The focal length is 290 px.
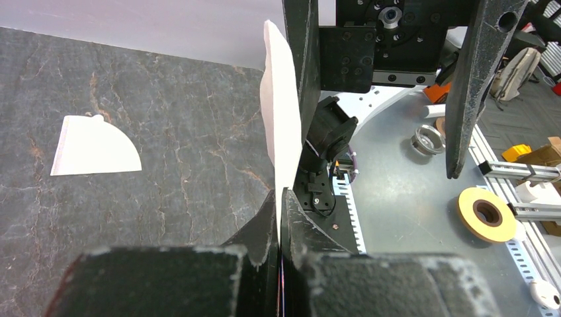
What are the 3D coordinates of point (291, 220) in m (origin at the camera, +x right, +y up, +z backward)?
(0.002, -0.021, -0.099)

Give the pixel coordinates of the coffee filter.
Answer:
[278, 111]

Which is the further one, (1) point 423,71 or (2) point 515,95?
(2) point 515,95

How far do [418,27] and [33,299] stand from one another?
0.478 meters

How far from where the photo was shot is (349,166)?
57.7 centimetres

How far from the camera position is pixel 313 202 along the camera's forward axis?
0.500m

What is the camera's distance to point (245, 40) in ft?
2.150

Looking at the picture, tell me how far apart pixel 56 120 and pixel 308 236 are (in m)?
0.535

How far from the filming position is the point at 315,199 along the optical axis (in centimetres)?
50.2

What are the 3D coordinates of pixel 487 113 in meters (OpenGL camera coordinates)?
(1.755, 0.398, -2.449)

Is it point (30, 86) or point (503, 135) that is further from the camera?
point (503, 135)

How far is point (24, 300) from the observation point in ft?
1.073

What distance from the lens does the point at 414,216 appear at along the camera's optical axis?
558 mm

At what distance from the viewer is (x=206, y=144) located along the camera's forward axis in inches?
20.27

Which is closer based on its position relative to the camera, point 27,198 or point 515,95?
point 27,198

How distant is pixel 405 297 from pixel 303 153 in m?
0.467

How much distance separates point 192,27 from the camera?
61.1cm

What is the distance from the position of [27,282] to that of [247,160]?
0.334 m
